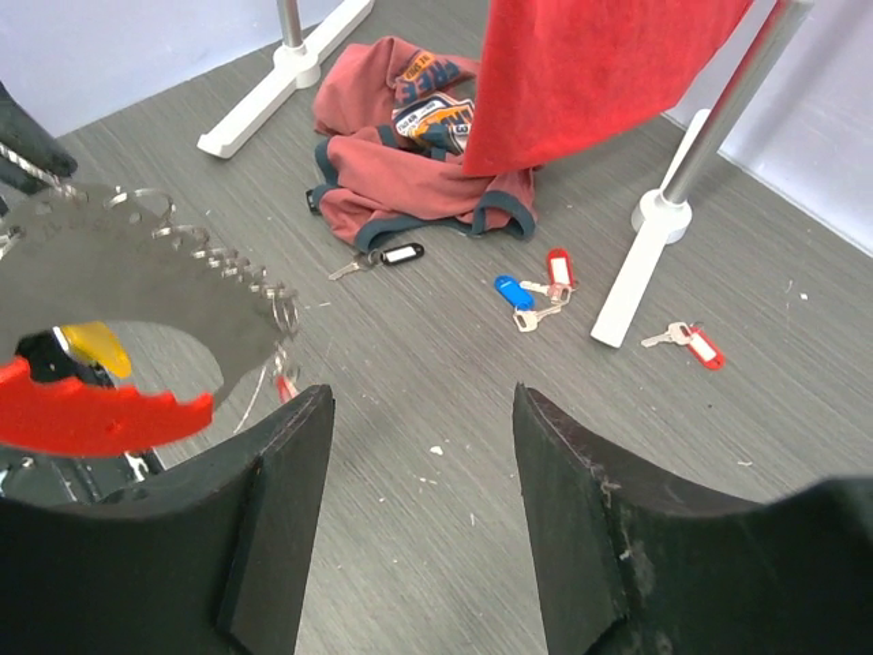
> Relative to the small yellow tag seen at column 92, row 341, is steering to the left a move toward or away from it?
(A) away from (B) toward
(B)
> Cutting a strip off one side of this photo to lose the small yellow tag seen at column 92, row 341 but keep the thin red-tagged key seen at column 559, row 262, which side should I cut, right or left?
(A) right (B) left
(B)
> Suppose the thin red-tagged key seen at column 559, row 262 and the small yellow tag seen at column 92, row 341 were shifted, keeping their distances from the camera, so it looked straight through both. Which would be at the back, the small yellow tag seen at column 92, row 341 or the thin red-tagged key seen at column 559, row 262?
(A) the small yellow tag (B) the thin red-tagged key
(B)
> Suppose a person claims the thin red-tagged key seen at column 559, row 262 is farther from the lens than the small yellow tag seen at column 92, row 341. Is that person wrong or right?
(A) wrong (B) right
(B)
